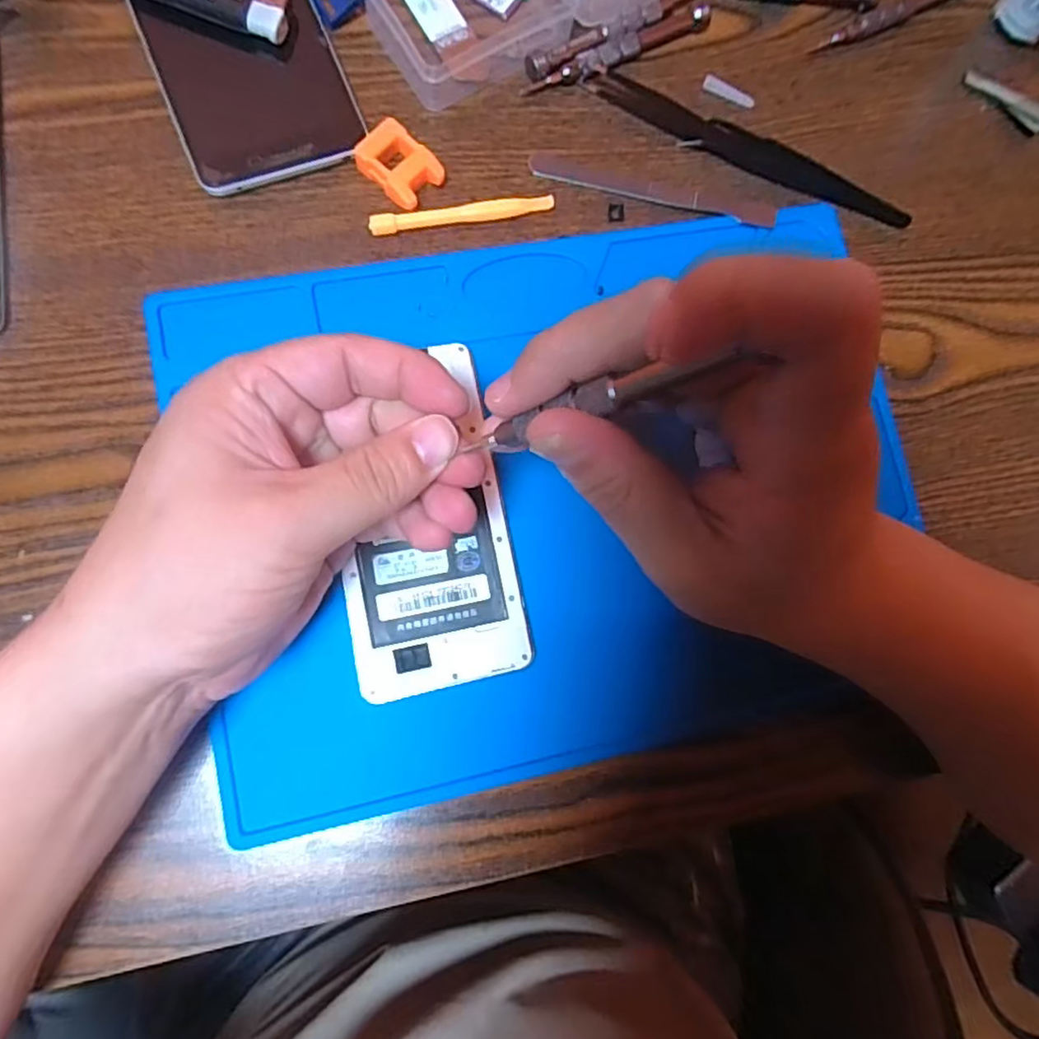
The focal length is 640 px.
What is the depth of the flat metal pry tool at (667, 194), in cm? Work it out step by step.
Edge pixels: (528, 162), (774, 220)
Real span across the view ≈ 12.1 cm
Apparent span = √((774 - 528)² + (220 - 162)²) = 253 px
Depth = focal length × real span / apparent span = 640 × 12.1 / 253 = 30.6 cm
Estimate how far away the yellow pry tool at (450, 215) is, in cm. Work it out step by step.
Edge pixels: (367, 227), (554, 202)
Real span across the view ≈ 8.6 cm
Apparent span = √((554 - 367)² + (227 - 202)²) = 189 px
Depth = focal length × real span / apparent span = 640 × 8.6 / 189 = 29.1 cm
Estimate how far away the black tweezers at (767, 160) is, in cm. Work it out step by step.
Edge pixels: (587, 82), (910, 221)
Real span across the view ≈ 17.3 cm
Apparent span = √((910 - 587)² + (221 - 82)²) = 352 px
Depth = focal length × real span / apparent span = 640 × 17.3 / 352 = 31.5 cm
